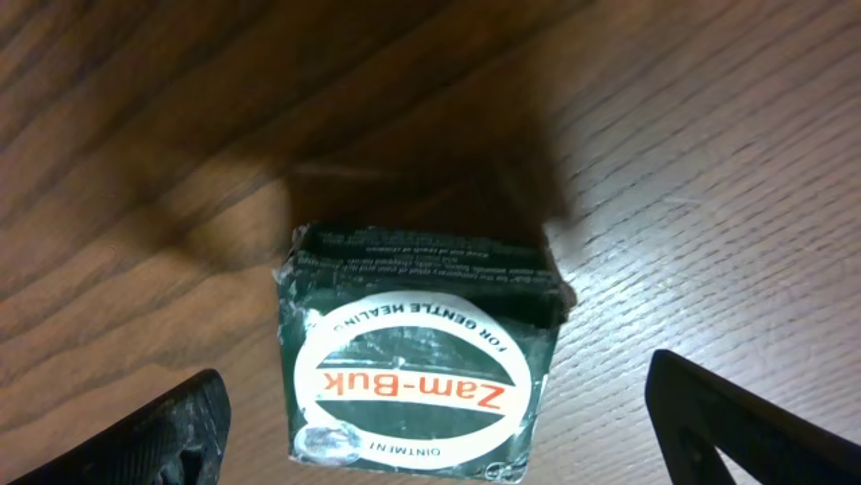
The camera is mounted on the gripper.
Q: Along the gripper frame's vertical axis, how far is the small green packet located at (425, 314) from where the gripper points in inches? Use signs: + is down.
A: -0.7
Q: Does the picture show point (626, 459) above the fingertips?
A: no
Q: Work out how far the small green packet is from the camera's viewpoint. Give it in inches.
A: 3.7
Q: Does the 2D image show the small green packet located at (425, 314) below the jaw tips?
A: no
